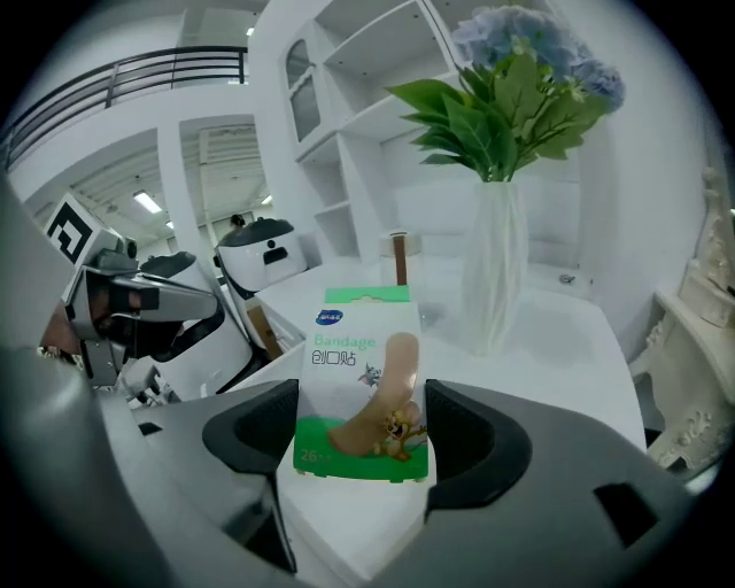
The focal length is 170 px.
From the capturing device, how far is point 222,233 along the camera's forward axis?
3.388 m

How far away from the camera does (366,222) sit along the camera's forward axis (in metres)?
0.617

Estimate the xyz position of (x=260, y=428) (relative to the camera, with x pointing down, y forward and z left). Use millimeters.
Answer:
(51, 51, 40)

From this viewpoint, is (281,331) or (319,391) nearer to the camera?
(319,391)

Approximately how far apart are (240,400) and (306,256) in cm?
153.4

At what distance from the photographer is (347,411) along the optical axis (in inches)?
2.99

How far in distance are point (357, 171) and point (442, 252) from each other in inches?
17.33

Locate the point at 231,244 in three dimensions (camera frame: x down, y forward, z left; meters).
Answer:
(-0.307, 0.869, 0.802)

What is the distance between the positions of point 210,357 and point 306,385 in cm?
115.3

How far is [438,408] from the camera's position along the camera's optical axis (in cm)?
6.5

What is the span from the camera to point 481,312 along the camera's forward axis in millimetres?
178

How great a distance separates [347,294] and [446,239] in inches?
25.12

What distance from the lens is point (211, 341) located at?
2.598 ft

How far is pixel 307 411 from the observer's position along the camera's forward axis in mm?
78

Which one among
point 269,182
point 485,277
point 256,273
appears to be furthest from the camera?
point 269,182

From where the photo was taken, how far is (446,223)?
601 millimetres

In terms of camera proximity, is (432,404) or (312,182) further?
(312,182)

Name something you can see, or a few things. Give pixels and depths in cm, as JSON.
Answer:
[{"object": "vase", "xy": [496, 270], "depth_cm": 14.9}]
